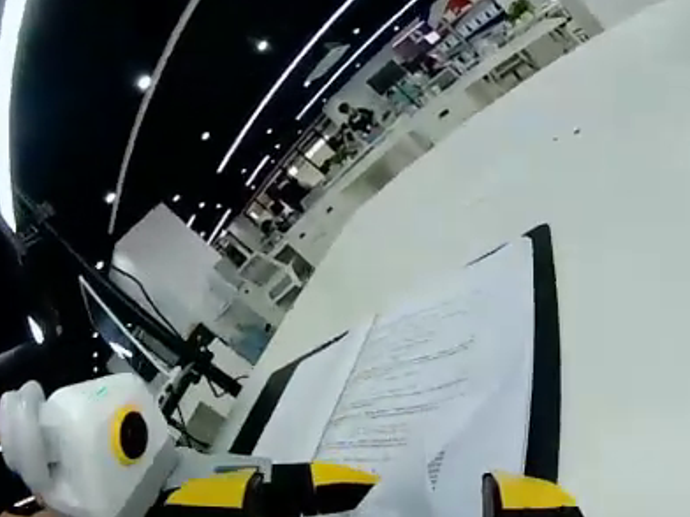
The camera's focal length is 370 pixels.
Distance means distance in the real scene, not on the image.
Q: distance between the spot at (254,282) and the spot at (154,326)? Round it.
about 292 centimetres
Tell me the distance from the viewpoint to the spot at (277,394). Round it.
about 49 centimetres
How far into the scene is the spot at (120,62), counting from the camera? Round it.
about 242 centimetres
